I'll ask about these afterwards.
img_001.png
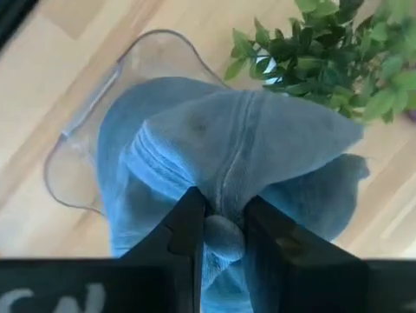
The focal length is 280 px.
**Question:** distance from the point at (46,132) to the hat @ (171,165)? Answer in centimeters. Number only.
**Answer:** 26.2

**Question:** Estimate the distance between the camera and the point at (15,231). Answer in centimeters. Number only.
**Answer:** 31.5

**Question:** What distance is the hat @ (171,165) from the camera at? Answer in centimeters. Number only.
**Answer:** 10.2

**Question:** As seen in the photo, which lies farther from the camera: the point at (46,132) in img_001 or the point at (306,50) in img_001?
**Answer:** point at (46,132) in img_001

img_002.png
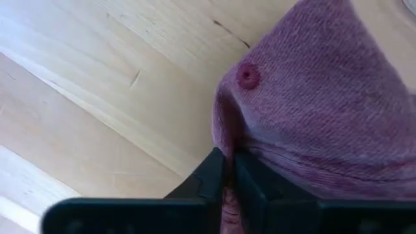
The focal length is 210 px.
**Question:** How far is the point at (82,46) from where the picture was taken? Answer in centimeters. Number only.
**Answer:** 9.6

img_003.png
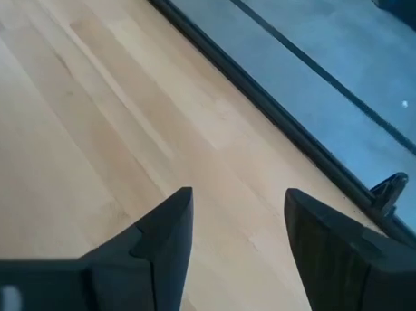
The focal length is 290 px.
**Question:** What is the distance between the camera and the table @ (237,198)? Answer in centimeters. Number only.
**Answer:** 36.4

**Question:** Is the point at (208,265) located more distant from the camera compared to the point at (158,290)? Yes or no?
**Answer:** yes

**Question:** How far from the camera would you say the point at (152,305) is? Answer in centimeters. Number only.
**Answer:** 6.2

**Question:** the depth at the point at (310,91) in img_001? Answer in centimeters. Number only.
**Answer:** 24.1

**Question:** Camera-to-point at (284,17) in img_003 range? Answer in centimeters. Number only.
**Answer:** 215.3

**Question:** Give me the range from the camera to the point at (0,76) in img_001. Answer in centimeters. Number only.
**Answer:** 27.9

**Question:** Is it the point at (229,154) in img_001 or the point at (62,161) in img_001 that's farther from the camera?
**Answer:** point at (62,161) in img_001

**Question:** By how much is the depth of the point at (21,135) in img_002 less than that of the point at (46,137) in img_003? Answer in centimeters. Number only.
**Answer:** 25.5

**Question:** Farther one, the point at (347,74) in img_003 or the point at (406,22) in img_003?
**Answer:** point at (406,22) in img_003

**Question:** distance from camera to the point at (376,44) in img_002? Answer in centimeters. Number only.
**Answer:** 9.2

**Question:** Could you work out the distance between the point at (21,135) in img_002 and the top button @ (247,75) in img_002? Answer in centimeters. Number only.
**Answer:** 12.2

